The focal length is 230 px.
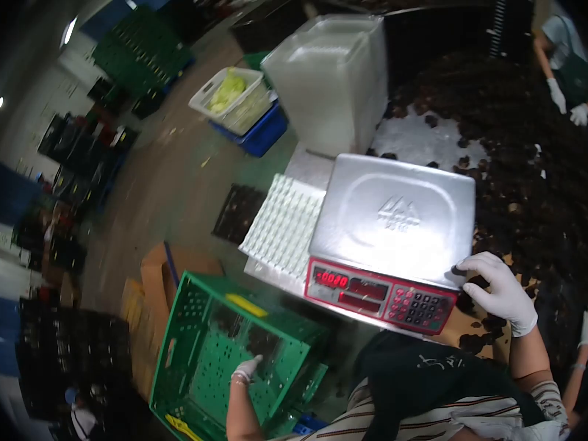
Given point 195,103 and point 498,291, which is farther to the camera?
point 195,103

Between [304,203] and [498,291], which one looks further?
[304,203]

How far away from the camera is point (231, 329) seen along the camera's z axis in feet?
2.00

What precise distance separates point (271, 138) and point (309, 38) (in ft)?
3.66

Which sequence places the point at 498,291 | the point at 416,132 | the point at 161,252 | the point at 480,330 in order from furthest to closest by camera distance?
the point at 161,252 → the point at 416,132 → the point at 480,330 → the point at 498,291

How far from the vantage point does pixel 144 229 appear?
1.72 meters

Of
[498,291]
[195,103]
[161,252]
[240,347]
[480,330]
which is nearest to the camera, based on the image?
[498,291]

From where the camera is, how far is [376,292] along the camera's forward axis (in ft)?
1.23

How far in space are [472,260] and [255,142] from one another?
1.38 metres

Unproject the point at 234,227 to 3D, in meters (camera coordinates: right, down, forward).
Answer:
(-0.318, 0.038, 1.182)

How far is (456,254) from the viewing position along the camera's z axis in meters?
0.31

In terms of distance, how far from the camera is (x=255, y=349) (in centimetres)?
56.1

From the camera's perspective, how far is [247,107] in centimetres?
126.5

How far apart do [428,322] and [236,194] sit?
113.7cm

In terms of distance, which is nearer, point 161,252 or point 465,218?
point 465,218

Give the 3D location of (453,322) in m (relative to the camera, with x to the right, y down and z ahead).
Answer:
(0.327, 0.208, 0.343)

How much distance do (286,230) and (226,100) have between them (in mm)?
1140

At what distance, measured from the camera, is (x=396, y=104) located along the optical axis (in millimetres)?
532

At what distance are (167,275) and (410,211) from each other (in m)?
1.21

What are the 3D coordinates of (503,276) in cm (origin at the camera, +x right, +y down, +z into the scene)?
(27.7, 7.2, 19.5)

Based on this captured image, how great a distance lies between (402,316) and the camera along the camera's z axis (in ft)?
1.17

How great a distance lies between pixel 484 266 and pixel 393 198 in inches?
7.89

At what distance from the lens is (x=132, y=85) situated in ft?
6.36
